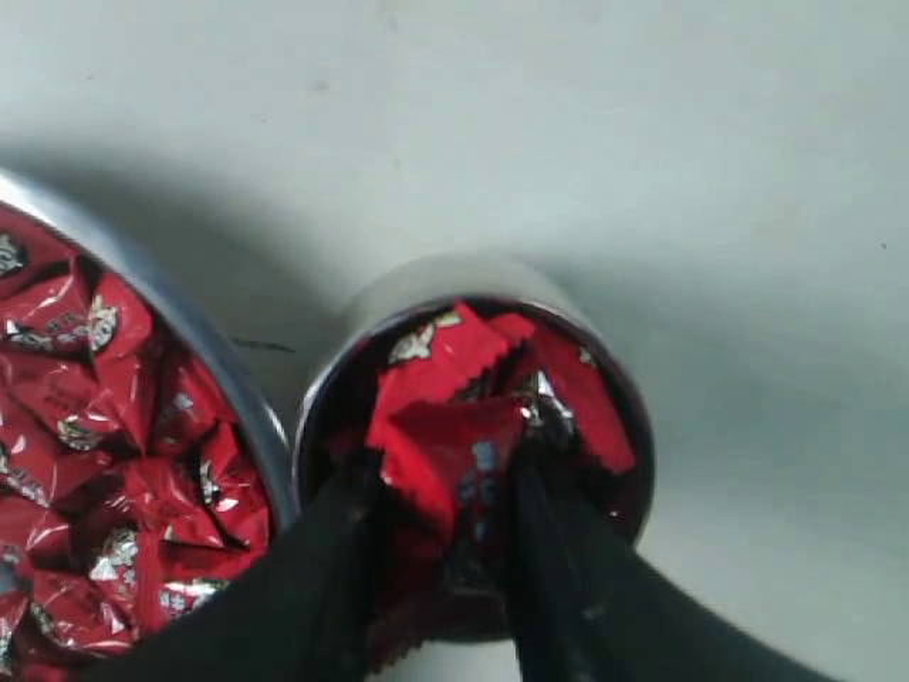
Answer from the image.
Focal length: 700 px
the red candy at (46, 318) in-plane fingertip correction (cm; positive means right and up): [-10.1, +0.8]
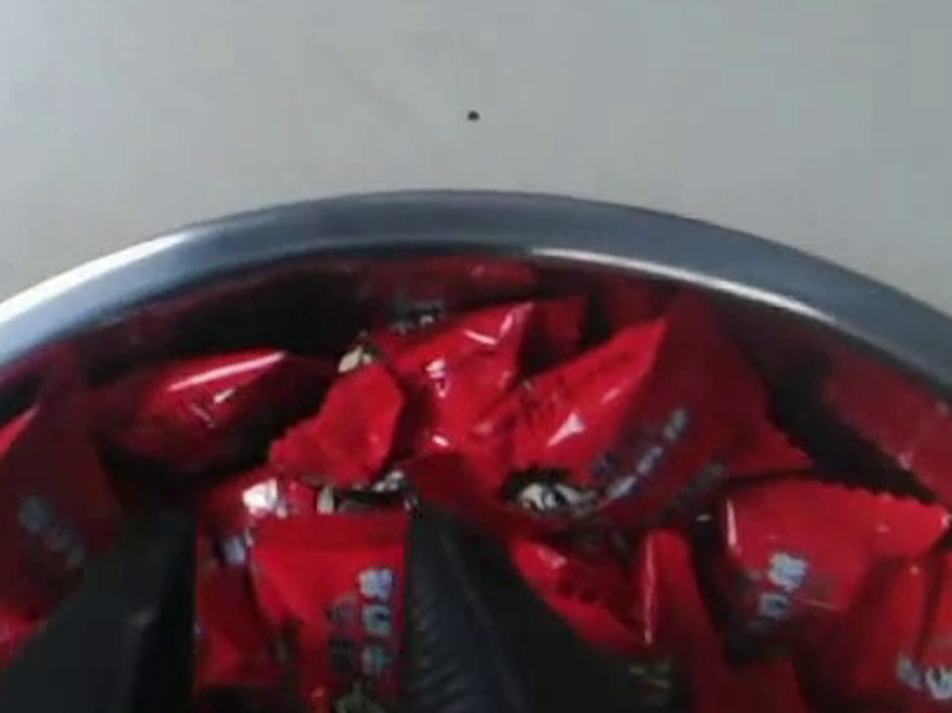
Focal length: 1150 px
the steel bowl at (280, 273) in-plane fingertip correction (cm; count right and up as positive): [-0.2, +2.2]
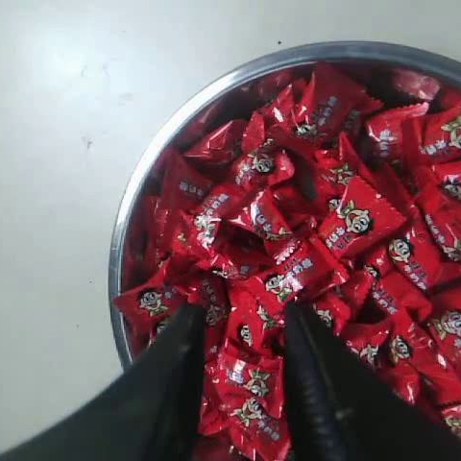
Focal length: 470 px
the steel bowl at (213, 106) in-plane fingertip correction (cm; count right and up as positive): [-1.5, +3.8]
